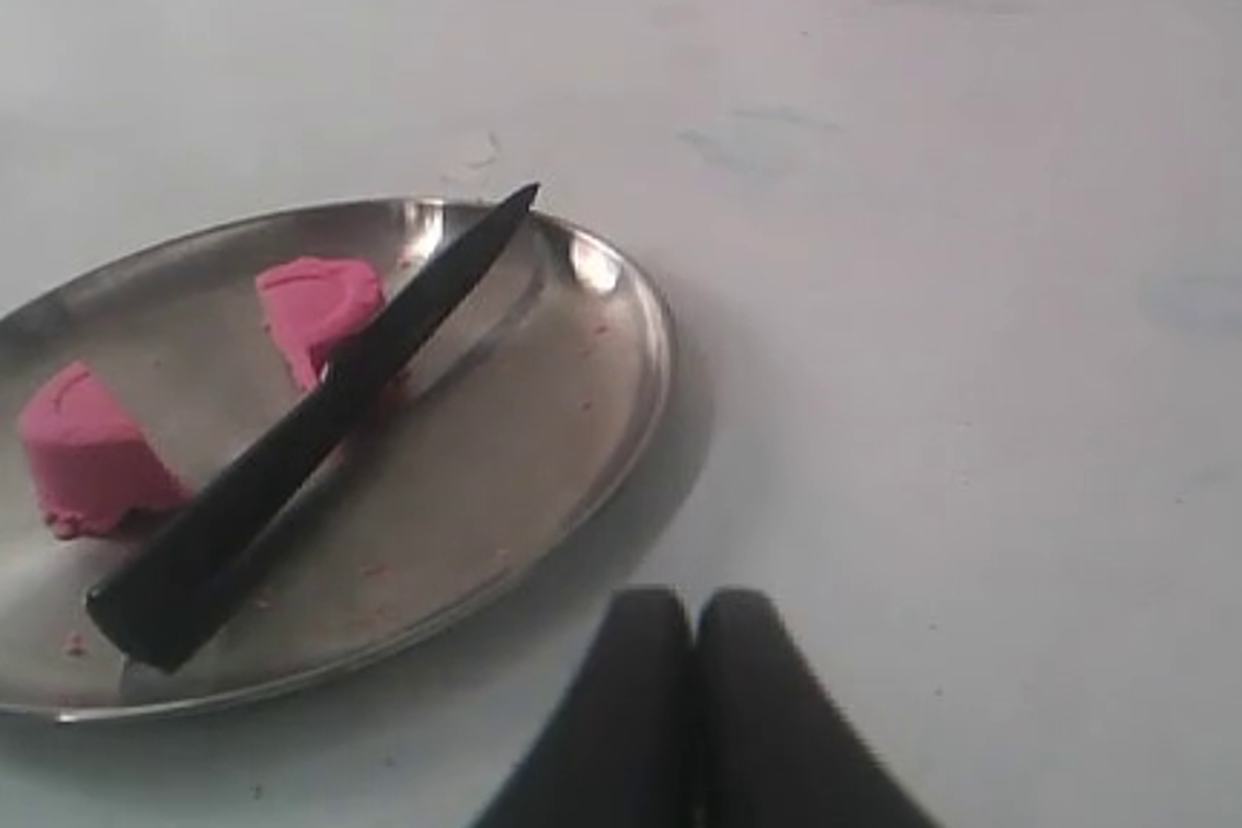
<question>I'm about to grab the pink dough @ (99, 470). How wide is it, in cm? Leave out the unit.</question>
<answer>3.5</answer>
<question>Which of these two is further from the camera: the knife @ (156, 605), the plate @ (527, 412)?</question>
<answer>plate</answer>
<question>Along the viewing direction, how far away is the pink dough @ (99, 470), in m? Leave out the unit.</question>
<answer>0.411</answer>
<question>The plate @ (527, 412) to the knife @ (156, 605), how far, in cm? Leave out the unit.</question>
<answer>12.4</answer>
